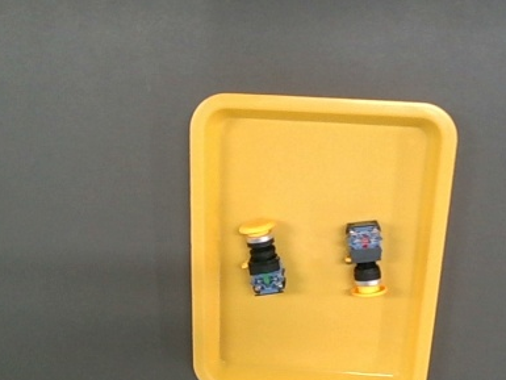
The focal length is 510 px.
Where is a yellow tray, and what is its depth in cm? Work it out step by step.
Pixel: (316, 165)
Opposite edges: (192, 243), (442, 256)
Apparent size = √((442 - 192)² + (256 - 243)²) = 250 px
Real size ≈ 26.4 cm
Distance = focal length × real size / apparent size = 510 × 26.4 / 250 = 53.9 cm
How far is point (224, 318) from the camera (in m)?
0.597
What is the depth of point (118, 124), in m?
0.546
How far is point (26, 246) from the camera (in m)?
0.593
